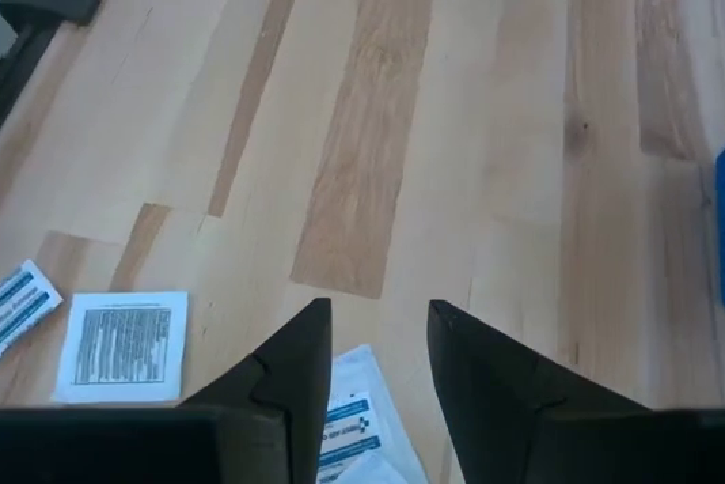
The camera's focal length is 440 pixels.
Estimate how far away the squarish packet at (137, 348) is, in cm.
20.2
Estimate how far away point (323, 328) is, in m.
0.09
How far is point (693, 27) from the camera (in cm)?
27.9
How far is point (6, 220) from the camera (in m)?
0.22
